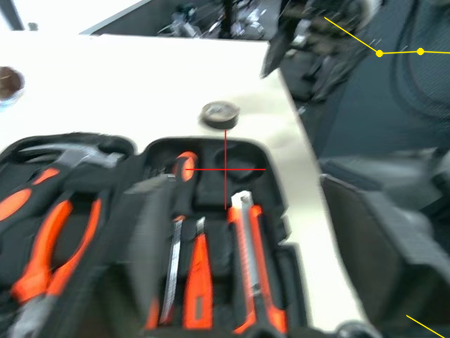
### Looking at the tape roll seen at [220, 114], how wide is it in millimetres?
52mm.

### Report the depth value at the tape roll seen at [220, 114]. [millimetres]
397mm.

